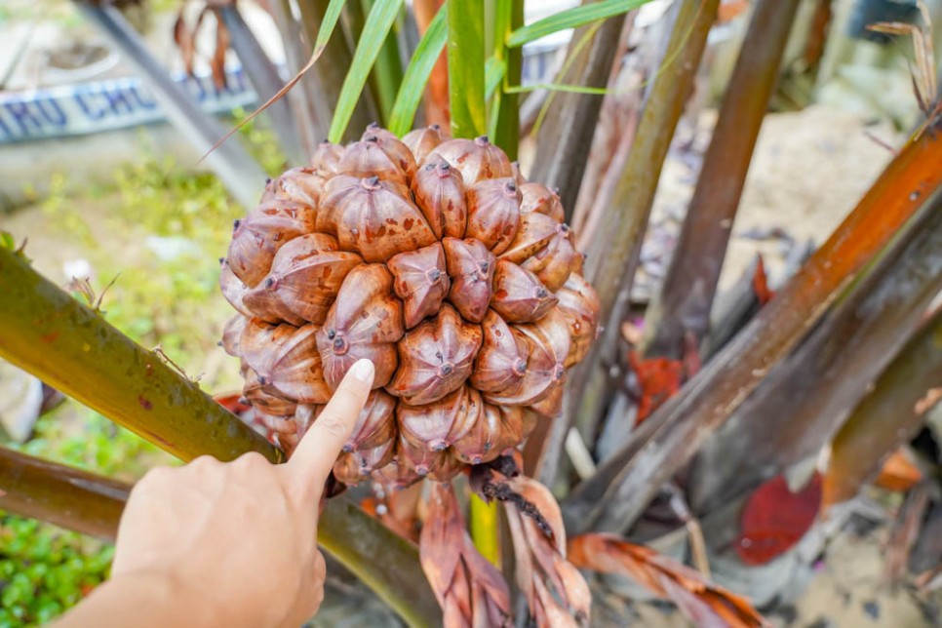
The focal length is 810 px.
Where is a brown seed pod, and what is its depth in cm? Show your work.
Position in the image: (413, 280)
Edges: (220, 274), (595, 330)
Apparent span = sqrt((595 - 220)**2 + (330 - 274)**2) = 379 px
Actual span ~ 24.0 cm
Depth = focal length * actual span / apparent span = 810 * 24.0 / 379 = 51.3 cm
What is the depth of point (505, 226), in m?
0.52
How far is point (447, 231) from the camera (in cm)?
51.9
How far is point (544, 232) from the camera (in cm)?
52.7
